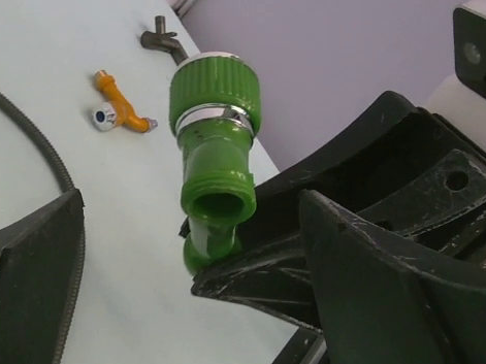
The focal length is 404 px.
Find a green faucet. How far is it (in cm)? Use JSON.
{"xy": [212, 137], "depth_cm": 14.3}
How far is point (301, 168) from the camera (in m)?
0.20
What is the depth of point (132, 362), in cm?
39.4
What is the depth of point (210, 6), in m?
0.94
